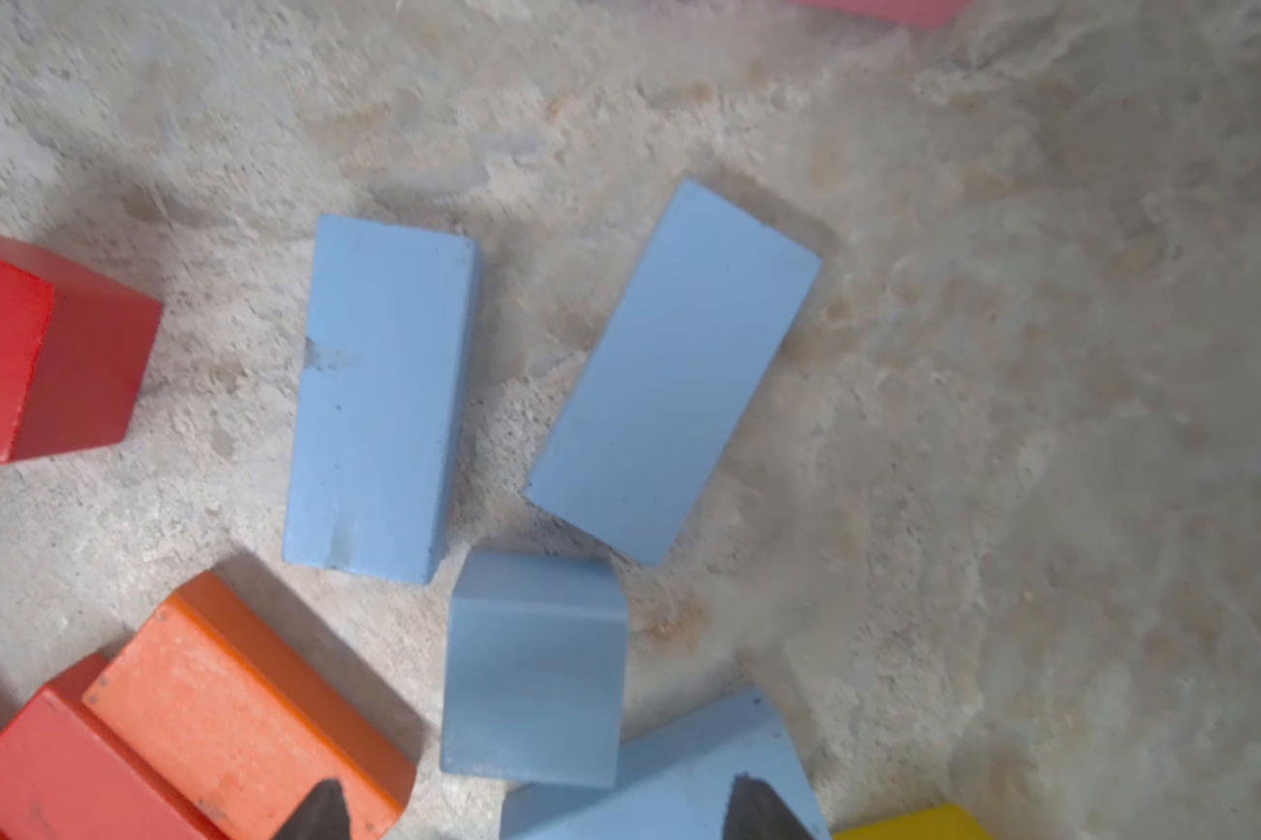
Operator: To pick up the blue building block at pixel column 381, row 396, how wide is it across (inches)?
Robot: 1.2 inches.
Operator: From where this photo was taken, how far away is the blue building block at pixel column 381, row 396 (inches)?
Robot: 4.8 inches.
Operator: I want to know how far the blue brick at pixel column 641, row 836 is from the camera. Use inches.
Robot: 5.1 inches.
